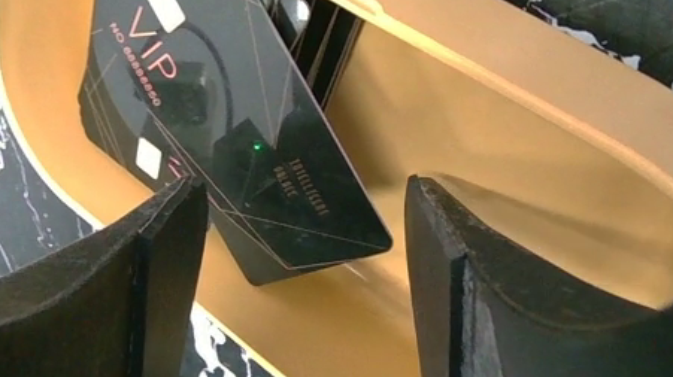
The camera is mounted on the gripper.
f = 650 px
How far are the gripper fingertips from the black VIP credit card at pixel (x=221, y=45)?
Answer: 1.5 in
